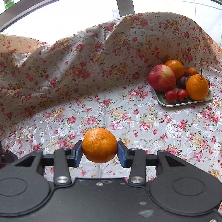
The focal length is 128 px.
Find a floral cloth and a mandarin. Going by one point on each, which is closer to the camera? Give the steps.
Floral cloth: pixel (80, 85), depth ≈ 39.4 cm
Mandarin: pixel (99, 145), depth ≈ 11.5 cm
Depths: 11.5 < 39.4
Answer: mandarin
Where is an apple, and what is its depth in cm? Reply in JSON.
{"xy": [162, 80], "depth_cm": 28.0}
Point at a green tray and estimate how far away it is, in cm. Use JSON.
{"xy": [182, 103], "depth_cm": 27.1}
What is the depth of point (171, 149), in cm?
21.9
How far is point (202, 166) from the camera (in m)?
0.170
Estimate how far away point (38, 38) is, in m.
0.377
